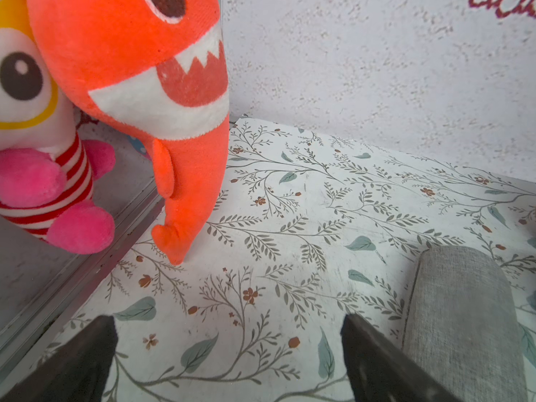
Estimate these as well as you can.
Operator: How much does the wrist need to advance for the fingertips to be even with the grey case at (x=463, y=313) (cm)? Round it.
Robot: 5 centimeters
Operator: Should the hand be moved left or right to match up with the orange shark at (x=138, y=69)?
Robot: left
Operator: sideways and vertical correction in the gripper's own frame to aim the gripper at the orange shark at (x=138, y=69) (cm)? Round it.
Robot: left 5 centimeters, up 8 centimeters
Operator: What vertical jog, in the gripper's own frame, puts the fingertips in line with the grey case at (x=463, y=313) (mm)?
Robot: down 62 millimeters
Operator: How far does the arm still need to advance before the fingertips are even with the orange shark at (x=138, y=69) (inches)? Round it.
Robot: 3 inches
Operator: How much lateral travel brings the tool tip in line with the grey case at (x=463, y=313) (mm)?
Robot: right 162 millimeters
